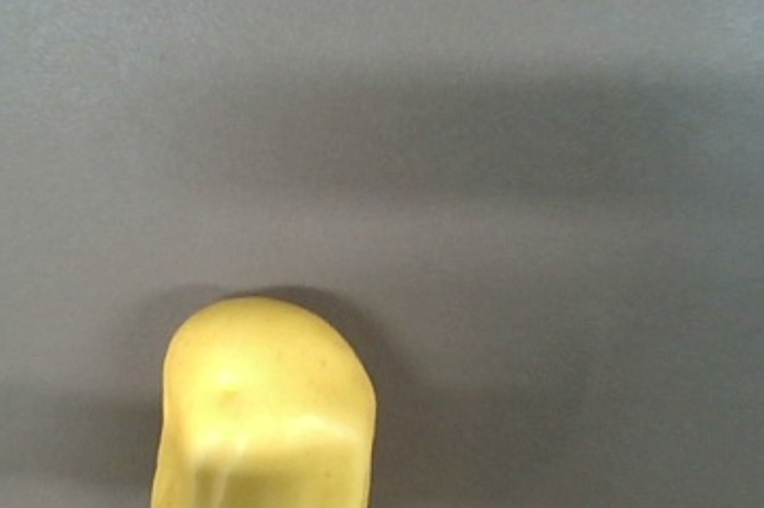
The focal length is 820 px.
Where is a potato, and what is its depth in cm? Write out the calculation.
Location: (261, 464)
Endpoints: (158, 461), (371, 482)
Size in pixels = sqrt((371 - 158)^2 + (482 - 461)^2) = 214 px
Real size ≈ 4.8 cm
Distance = focal length * real size / size in pixels = 820 * 4.8 / 214 = 18.4 cm
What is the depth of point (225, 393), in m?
0.174
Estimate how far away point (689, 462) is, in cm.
21.7
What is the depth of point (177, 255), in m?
0.200
